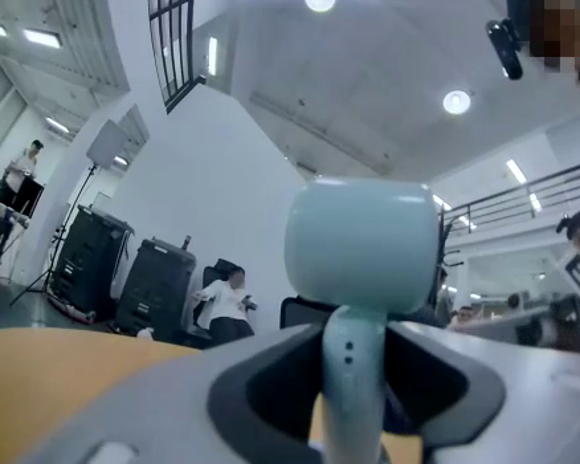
The depth of the spot at pixel (252,317) is 2.49 m.
In the depth comparison of the spot at pixel (458,179) and the spot at pixel (170,273), the closer one is the spot at pixel (170,273).
The camera's distance to the spot at pixel (306,304) comes out to 1.32 m.
From the lens, the spot at pixel (227,204) is about 2.68 m away.
The spot at pixel (188,143) has a depth from the camera of 2.69 m.
The estimated depth of the spot at pixel (301,84) from the camera is 4.53 m.
